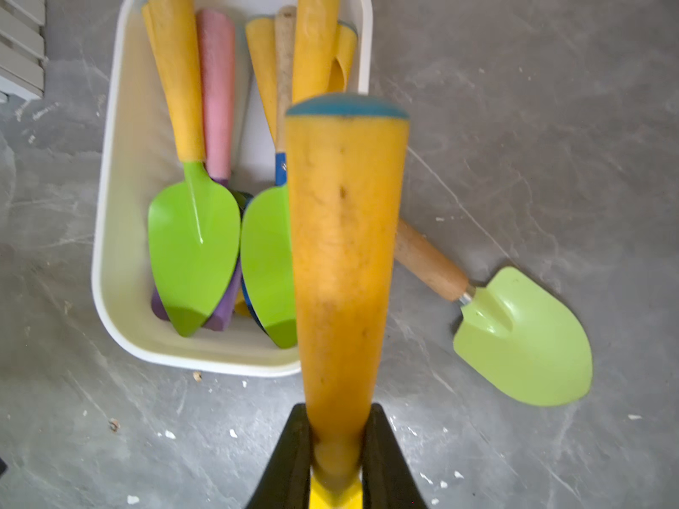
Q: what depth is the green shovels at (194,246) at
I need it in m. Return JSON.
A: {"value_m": 0.21}
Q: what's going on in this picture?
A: a gripper is holding a tool by its yellow handle above a grey marbled surface, with a white bin of colourful hand tools and another small shovel lying nearby.
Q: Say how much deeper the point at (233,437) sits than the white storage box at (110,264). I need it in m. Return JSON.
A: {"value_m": 0.05}
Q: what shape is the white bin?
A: it's a rectangle with rounded corners.
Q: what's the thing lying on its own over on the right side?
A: it's a small light green shovel with a wooden handle.
